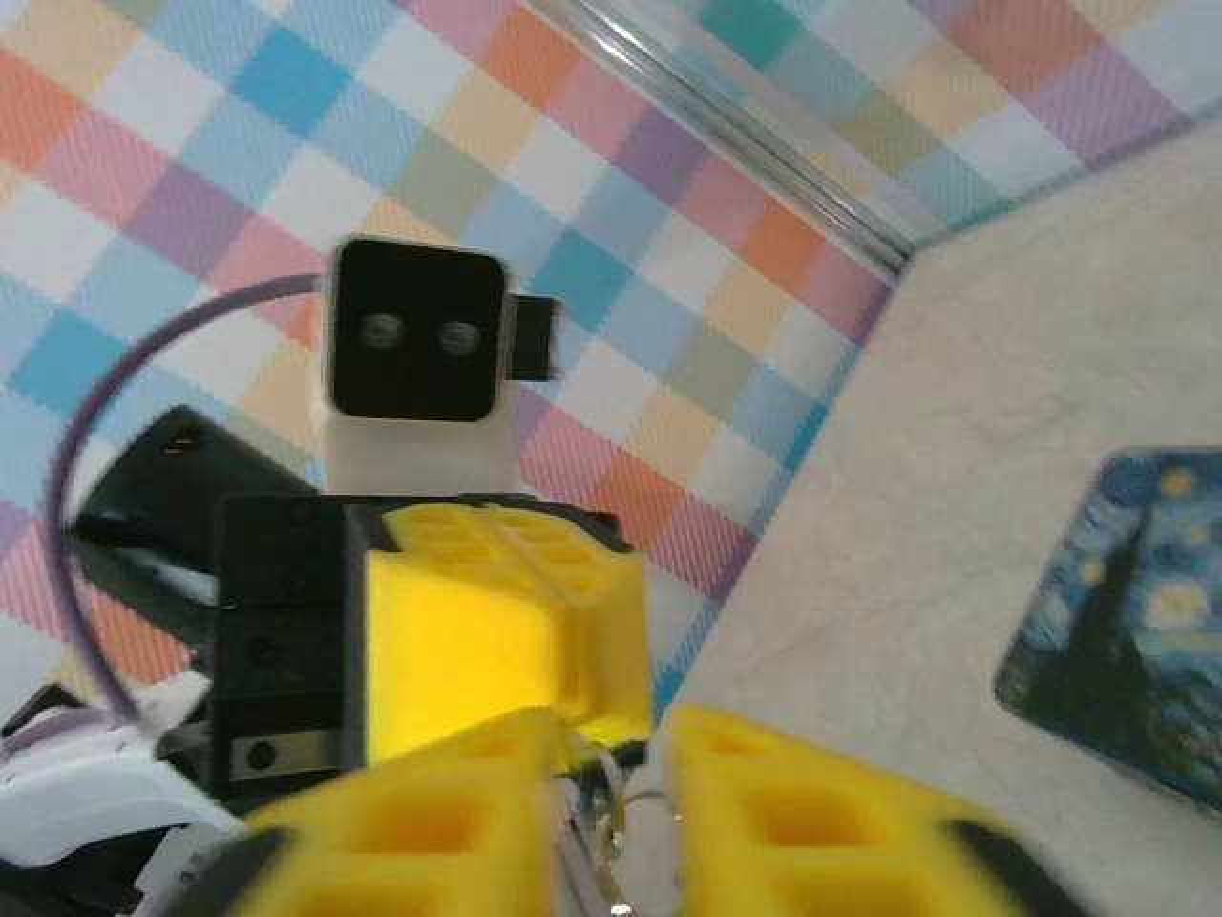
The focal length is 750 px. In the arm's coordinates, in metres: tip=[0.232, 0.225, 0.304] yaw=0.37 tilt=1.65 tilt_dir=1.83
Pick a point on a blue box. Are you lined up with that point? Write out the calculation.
Blue box: at (1127, 612)
Spot straight below the gripper: below the image
Error right in the image ~ 0.050 m
Error up in the image ~ 0.179 m
Image right, in the arm's axes = (cos(yaw), sin(yaw)) = (cos(0.37), sin(0.37)) = (0.932, 0.362)
Image up, in the arm's axes = (-sin(yaw), cos(yaw)) = (-0.362, 0.932)
Move = error right * image right + error up * image up = 0.050 * (0.932, 0.362) + 0.179 * (-0.362, 0.932) = (-0.018, 0.185) m
Target = tip + move = (0.232, 0.225) + (-0.018, 0.185) = (0.214, 0.410) m
Length of the move = sqrt((-0.018)**2 + 0.185**2) = 0.186 m
Lined up (within 0.02 m)? 0.186 >= 0.02, so no
